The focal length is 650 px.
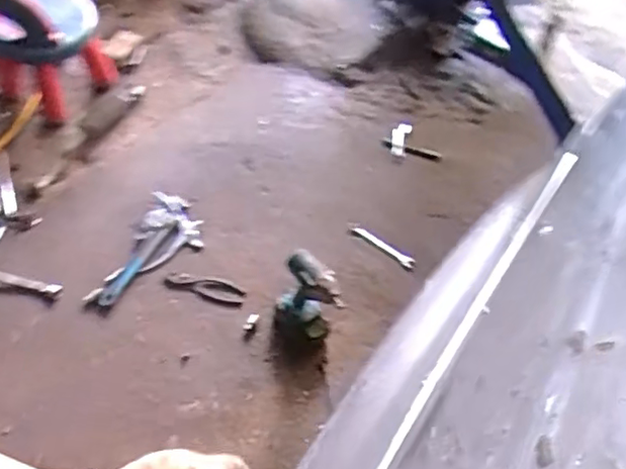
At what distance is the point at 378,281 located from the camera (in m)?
1.81

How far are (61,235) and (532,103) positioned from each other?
1.54 m

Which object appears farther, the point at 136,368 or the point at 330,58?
the point at 330,58

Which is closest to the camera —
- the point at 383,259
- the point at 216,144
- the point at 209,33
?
the point at 383,259

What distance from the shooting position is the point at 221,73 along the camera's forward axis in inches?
99.43

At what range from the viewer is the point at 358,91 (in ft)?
7.32

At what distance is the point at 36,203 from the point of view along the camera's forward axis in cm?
195.5

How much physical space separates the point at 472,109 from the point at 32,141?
149.7 cm

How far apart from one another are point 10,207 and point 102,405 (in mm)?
715

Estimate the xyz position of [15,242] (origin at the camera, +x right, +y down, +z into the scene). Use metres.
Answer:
(-0.824, 0.021, 1.771)

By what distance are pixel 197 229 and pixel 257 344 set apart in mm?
407

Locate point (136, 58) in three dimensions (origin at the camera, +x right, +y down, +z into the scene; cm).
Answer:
(-70.3, -70.0, 257.0)

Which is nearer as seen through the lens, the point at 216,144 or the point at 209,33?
the point at 216,144

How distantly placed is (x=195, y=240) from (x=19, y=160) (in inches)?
31.35

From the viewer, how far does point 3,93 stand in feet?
7.27

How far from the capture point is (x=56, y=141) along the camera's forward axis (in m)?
2.17

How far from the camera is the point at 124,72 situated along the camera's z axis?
96.65 inches

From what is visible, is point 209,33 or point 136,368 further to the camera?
point 209,33

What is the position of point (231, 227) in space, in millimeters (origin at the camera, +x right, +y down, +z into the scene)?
(-233, -18, 1840)

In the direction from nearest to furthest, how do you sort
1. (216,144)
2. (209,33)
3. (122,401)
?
(122,401)
(216,144)
(209,33)

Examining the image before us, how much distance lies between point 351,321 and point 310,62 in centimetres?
105.6

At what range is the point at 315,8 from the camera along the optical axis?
8.649 ft

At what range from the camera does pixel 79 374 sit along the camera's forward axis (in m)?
1.56
